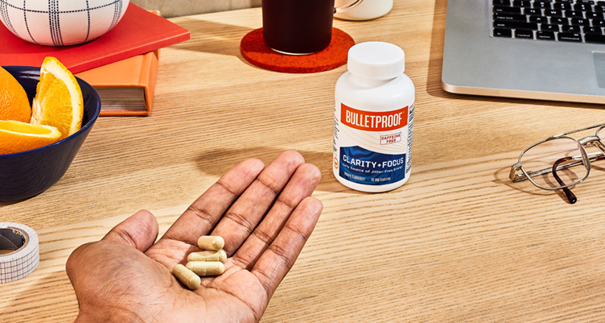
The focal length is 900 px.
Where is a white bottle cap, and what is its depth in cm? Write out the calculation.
Location: (376, 60)
Edge pixels: (347, 59), (405, 62)
Span in pixels = sqrt((405 - 347)^2 + (62 - 59)^2) = 58 px
Actual span: about 3.7 cm
Depth = focal length * actual span / span in pixels = 900 * 3.7 / 58 = 57.4 cm
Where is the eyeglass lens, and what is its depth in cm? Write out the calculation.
Location: (553, 155)
Edge pixels: (521, 164), (586, 161)
Span in pixels = sqrt((586 - 521)^2 + (164 - 161)^2) = 65 px
Actual span: about 4.7 cm
Depth = focal length * actual span / span in pixels = 900 * 4.7 / 65 = 65.1 cm
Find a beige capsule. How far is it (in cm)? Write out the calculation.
Location: (207, 256)
Edge pixels: (187, 256), (226, 255)
Span in pixels = sqrt((226 - 187)^2 + (256 - 255)^2) = 39 px
Actual span: about 2.4 cm
Depth = focal length * actual span / span in pixels = 900 * 2.4 / 39 = 55.4 cm
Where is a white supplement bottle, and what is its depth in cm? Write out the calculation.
Location: (374, 119)
Edge pixels: (371, 190), (376, 42)
Span in pixels = sqrt((376 - 371)^2 + (190 - 42)^2) = 148 px
Actual span: about 9.7 cm
Depth = focal length * actual span / span in pixels = 900 * 9.7 / 148 = 59.0 cm
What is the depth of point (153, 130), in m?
0.69
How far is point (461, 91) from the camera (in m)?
0.73
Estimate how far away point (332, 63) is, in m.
0.79
